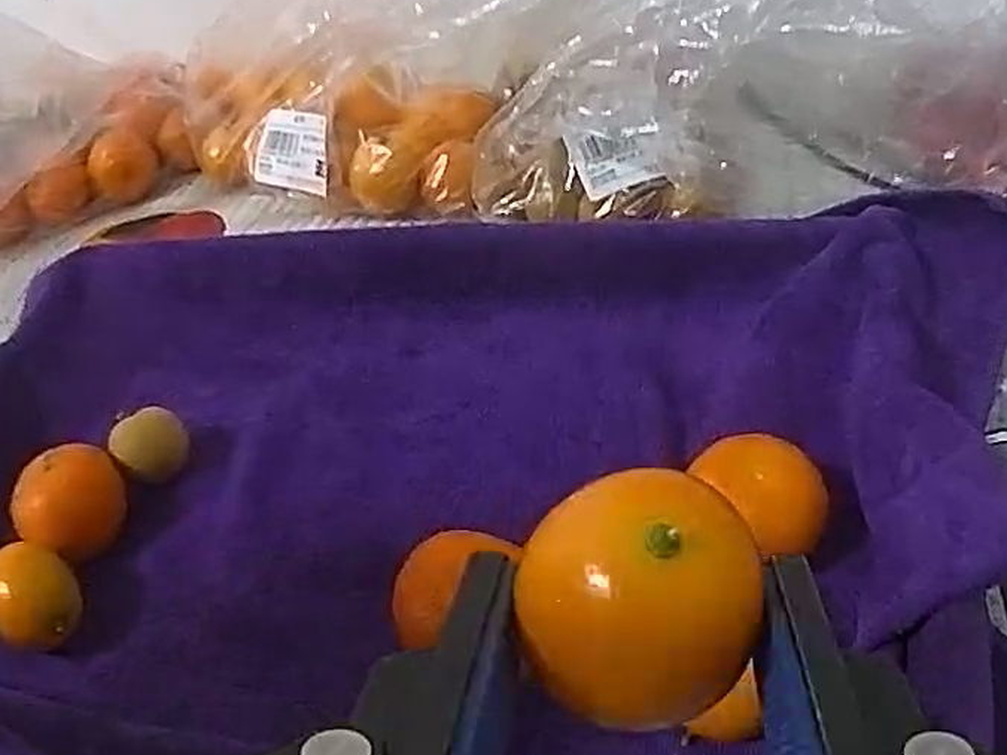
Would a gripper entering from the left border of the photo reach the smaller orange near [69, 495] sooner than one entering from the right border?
yes
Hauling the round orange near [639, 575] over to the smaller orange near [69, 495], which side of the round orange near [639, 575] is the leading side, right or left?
left
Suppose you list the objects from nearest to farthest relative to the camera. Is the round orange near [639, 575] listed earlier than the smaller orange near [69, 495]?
yes
